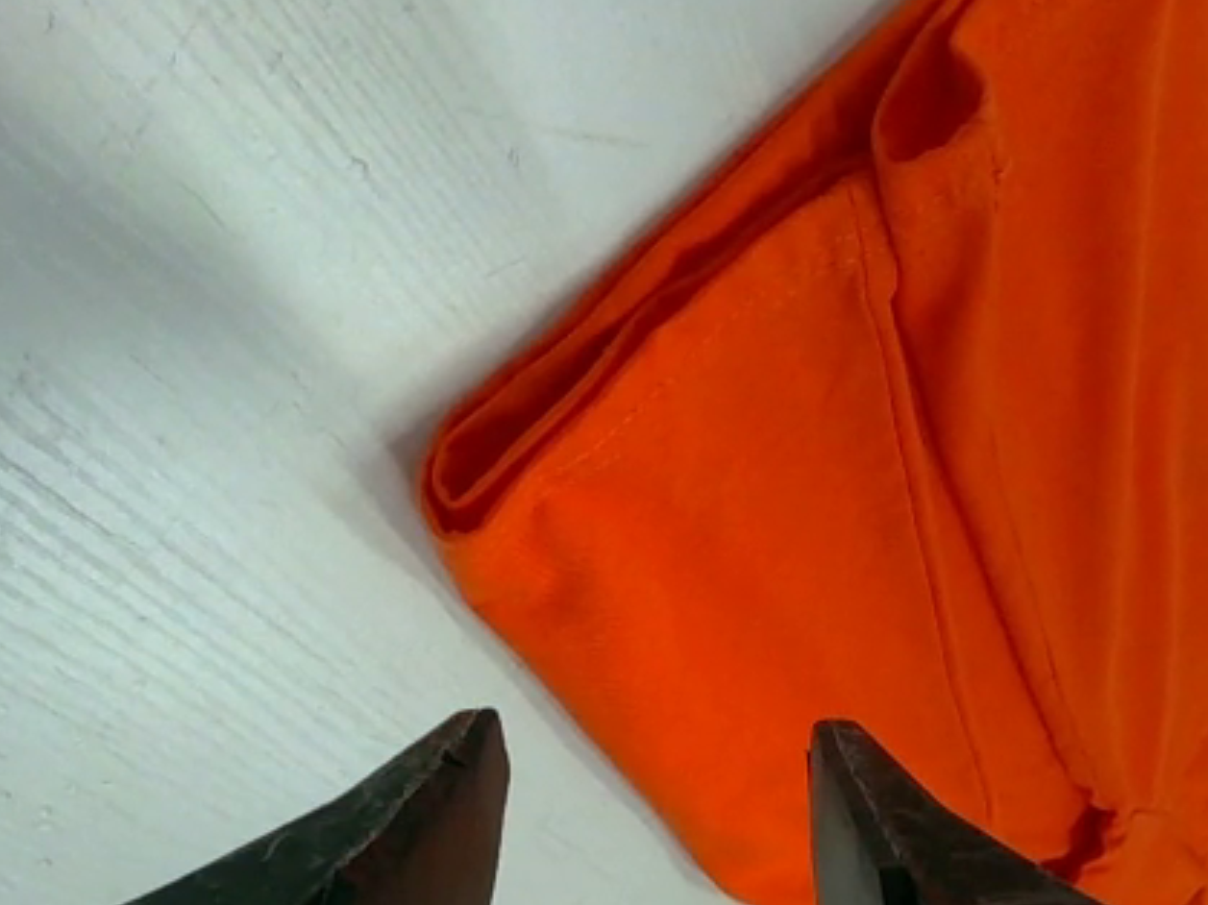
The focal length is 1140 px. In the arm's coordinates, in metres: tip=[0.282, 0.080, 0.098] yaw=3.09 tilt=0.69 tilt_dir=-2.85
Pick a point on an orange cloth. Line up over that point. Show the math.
Orange cloth: at (872, 453)
Spot straight below the gripper: (420, 522)
Error right in the image ≈ 0.114 m
Error up in the image ≈ -0.029 m, after correcting for the viewing angle (in raw pixels, the point is above the landing spot)
Image right, in the arm's axes = (cos(yaw), sin(yaw)) = (cos(3.09), sin(3.09)) = (-0.999, 0.052)
Image up, in the arm's axes = (-sin(yaw), cos(yaw)) = (-0.052, -0.999)
Move = error right · image right + error up · image up = 0.114 · (-0.999, 0.052) + (-0.029) · (-0.052, -0.999) = (-0.112, 0.035) m
Goal = tip + move = (0.282, 0.080) + (-0.112, 0.035) = (0.170, 0.115) m
Length of the move = √((-0.112)² + 0.035²) = 0.117 m
Lined up before moving (within 0.02 m)? 0.117 ≥ 0.02, so no
